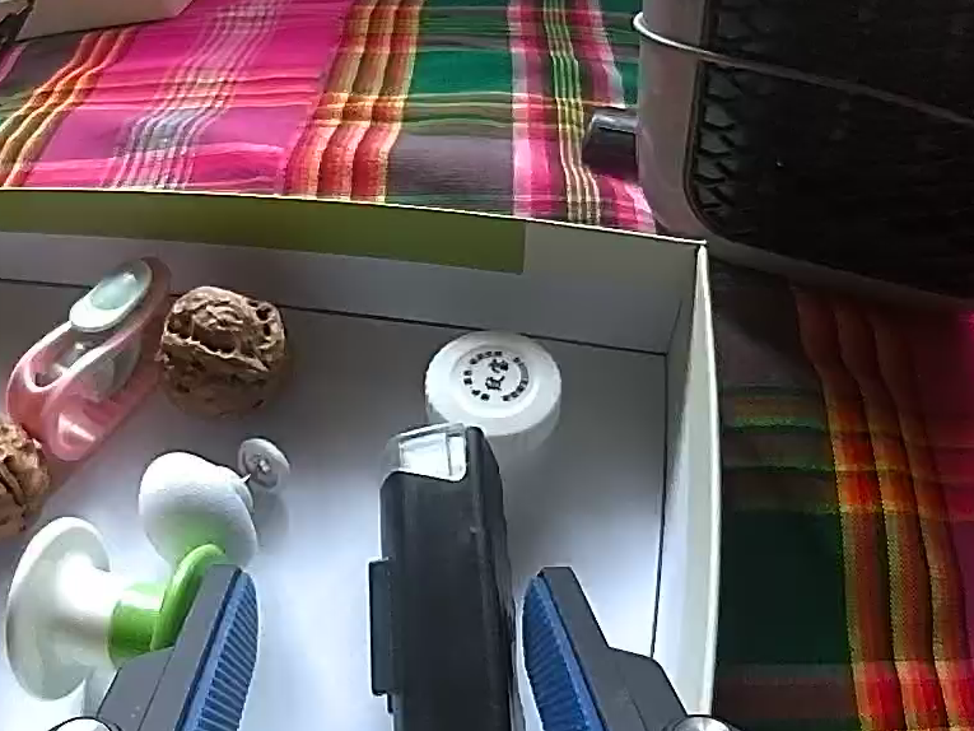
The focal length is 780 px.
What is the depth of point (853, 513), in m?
0.144
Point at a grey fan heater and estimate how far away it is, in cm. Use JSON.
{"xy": [885, 47], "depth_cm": 12.4}
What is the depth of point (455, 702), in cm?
10.6
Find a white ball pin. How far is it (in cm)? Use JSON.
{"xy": [197, 499], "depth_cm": 13.4}
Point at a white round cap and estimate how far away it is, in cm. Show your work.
Location: (490, 385)
Edge pixels: (436, 355), (557, 419)
Size in the image = √((557 - 436)² + (419 - 355)²) = 137 px
Real size ≈ 2.7 cm
Depth = focal length × real size / size in the image = 780 × 2.7 / 137 = 15.4 cm
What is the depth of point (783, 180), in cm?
15.6
